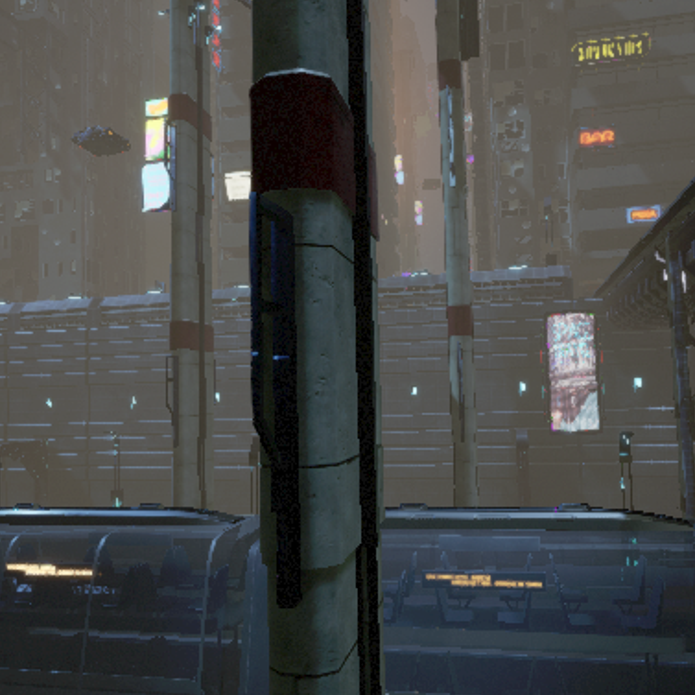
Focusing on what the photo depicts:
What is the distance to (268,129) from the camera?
5592 millimetres

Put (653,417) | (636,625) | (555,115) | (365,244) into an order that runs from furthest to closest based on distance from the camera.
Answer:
(555,115), (653,417), (636,625), (365,244)

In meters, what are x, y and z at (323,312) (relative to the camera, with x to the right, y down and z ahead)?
(-0.20, -0.32, 5.46)

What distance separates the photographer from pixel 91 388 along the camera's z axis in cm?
3940

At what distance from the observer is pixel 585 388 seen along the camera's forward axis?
3107cm

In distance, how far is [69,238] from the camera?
57.7m

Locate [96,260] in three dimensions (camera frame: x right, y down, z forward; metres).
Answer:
(-23.70, -8.30, 59.14)

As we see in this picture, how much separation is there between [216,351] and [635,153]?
31.8 m

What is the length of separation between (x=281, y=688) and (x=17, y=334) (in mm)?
41451

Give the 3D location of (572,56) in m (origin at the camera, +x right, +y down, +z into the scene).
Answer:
(16.32, -21.00, 41.26)

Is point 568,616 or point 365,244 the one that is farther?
point 568,616

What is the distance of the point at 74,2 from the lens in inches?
2335

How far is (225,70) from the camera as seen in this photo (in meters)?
51.4

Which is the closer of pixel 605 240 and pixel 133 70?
pixel 605 240

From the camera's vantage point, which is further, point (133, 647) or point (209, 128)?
point (209, 128)

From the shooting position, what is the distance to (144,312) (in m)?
39.3

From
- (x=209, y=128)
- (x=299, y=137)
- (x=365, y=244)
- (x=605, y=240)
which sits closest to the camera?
(x=299, y=137)

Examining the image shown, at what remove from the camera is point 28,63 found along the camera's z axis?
191 ft

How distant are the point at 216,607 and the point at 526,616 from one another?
17.5 feet

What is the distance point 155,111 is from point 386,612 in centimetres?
2243

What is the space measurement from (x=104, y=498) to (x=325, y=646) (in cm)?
3715

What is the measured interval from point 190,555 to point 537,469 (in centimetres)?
1836

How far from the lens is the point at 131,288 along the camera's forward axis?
64.2 metres
